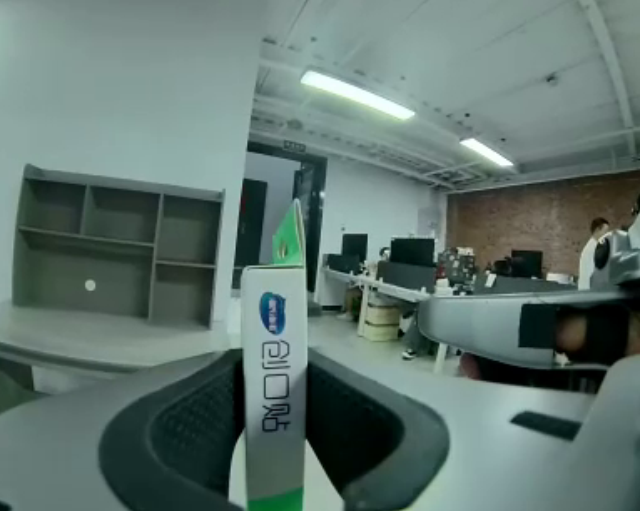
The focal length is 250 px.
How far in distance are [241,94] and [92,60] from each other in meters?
0.767

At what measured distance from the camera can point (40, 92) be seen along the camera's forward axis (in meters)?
0.562

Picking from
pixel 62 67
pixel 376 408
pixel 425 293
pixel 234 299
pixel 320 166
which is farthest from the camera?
pixel 320 166

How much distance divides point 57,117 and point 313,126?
320.3cm

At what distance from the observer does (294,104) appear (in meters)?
2.569

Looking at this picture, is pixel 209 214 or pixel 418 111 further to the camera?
pixel 418 111

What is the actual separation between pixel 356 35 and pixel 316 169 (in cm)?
260.1

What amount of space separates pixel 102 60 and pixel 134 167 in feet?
1.931

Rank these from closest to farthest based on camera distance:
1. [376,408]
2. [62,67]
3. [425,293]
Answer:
[376,408] → [62,67] → [425,293]

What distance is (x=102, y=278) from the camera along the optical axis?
83.4cm

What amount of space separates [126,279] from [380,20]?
2.389m

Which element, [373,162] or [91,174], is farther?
[373,162]

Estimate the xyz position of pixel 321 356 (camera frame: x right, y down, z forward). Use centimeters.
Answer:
(0.2, 4.0, 9.8)

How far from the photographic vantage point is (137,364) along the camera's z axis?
58.1 centimetres

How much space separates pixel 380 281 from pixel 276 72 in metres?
2.544

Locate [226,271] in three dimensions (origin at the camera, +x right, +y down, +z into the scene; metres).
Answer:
(-0.425, 0.079, 1.108)

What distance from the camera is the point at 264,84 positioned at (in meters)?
2.299

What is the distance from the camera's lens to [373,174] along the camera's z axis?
14.943 ft

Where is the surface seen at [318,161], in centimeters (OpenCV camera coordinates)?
(0.9, -159.3, 413.5)

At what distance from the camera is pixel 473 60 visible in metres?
1.800

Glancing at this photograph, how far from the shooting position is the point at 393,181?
475.9 cm

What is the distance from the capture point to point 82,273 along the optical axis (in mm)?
786

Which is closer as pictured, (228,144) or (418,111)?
(228,144)
